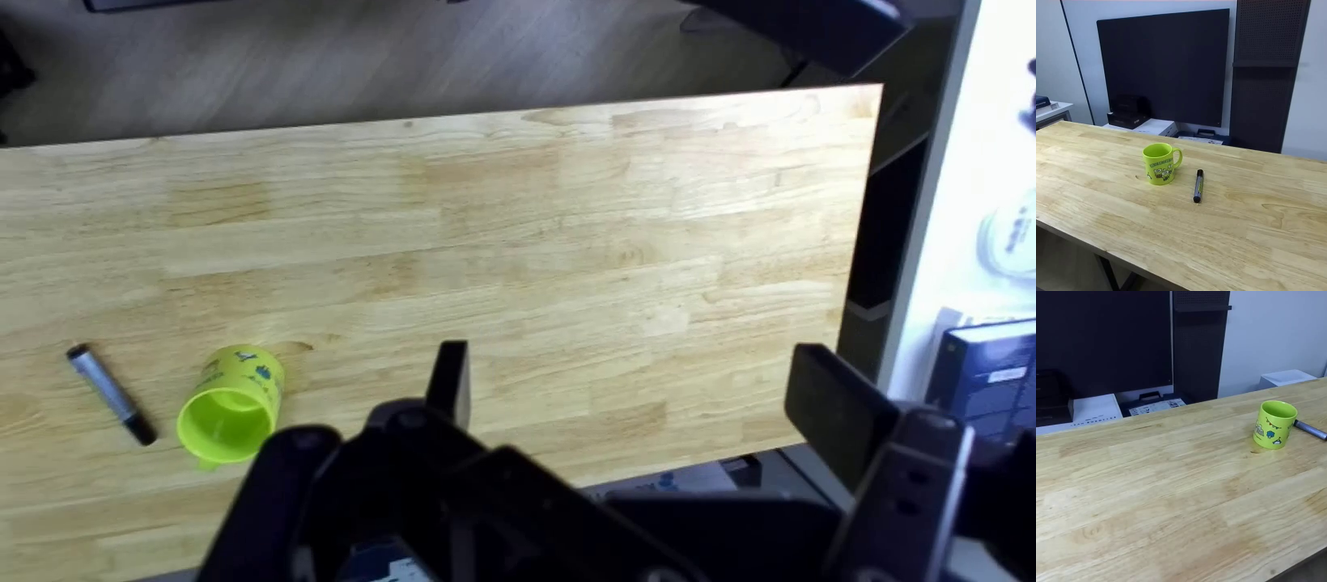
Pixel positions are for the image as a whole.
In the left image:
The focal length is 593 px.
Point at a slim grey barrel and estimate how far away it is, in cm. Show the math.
Position in the image: (105, 388)
Endpoints: (73, 347), (151, 442)
Size in pixels = sqrt((151 - 73)^2 + (442 - 347)^2) = 123 px
True size ≈ 13.0 cm
Depth = focal length * true size / size in pixels = 593 * 13.0 / 123 = 62.7 cm
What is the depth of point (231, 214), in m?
0.591
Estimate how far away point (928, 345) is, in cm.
89.9
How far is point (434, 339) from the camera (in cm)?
69.5
